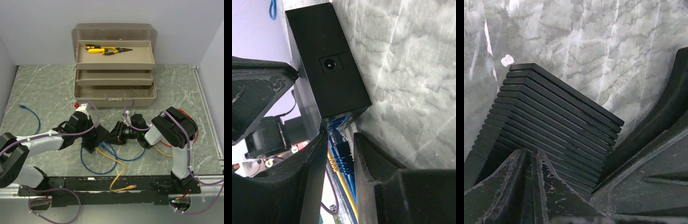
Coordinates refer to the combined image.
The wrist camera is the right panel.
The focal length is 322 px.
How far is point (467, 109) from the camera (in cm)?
16.7
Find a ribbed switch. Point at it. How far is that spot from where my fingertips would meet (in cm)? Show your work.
Where the fingertips would meet: pixel (526, 156), depth ≈ 14.9 cm
Ribbed switch: pixel (553, 118), depth ≈ 15.6 cm
Forward = object depth − fingertip depth = 15.6 − 14.9 = 0.7 cm
Right of the fingertips ≈ 1.3 cm
Down from the fingertips ≈ -1.8 cm
Straight-line distance = √(forward² + right² + down²) = √(0.7² + 1.3² + (-1.8)²) = 2.3 cm
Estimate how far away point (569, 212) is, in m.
0.08
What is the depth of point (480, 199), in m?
0.09
